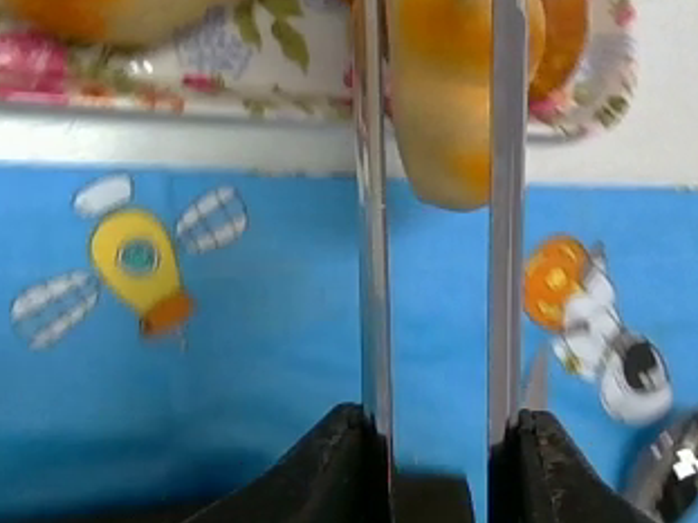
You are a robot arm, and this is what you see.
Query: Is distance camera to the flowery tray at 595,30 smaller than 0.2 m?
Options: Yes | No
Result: No
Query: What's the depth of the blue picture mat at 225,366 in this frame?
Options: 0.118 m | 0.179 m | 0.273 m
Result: 0.273 m
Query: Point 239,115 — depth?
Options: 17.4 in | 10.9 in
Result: 10.9 in
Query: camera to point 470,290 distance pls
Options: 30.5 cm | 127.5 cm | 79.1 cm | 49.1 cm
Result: 30.5 cm
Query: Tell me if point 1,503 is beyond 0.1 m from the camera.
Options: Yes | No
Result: Yes
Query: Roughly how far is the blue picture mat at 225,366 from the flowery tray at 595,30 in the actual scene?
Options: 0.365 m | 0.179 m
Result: 0.179 m
